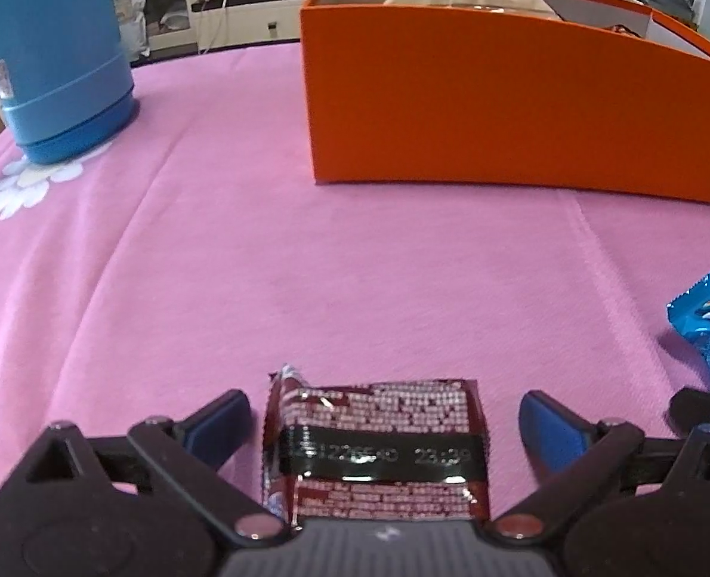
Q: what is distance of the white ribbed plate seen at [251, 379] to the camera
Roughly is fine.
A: Can't see any white ribbed plate.
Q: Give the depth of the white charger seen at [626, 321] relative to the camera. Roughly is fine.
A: No white charger in view.
Q: Check whether the camera can see a dark red snack packet.
A: Yes.
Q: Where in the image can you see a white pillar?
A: Not in this picture.
Q: does the point at [246, 518] sit closer to the lens than the point at [308, 351] does
A: Yes.
